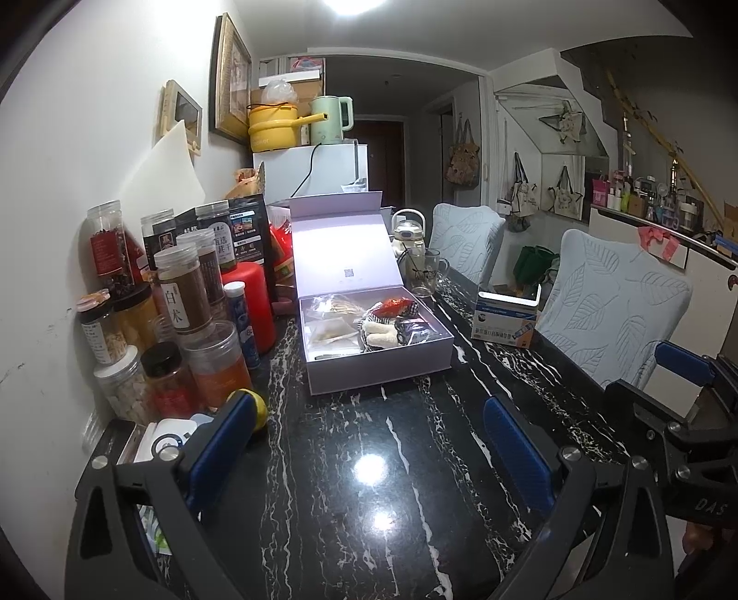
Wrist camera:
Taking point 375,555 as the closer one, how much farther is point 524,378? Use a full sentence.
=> Along the optical axis, point 524,378 is offset behind point 375,555 by 0.212 metres.
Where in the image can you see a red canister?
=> 252,303
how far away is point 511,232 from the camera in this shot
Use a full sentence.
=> From the lens, point 511,232 is about 2.104 metres away.
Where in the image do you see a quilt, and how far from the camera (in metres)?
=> I don't see a quilt.
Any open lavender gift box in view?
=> Yes.
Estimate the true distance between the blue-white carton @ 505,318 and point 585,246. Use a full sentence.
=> The vector from the blue-white carton @ 505,318 to point 585,246 has a length of 0.440 metres.
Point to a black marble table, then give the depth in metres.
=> 369,485, 0.258 metres
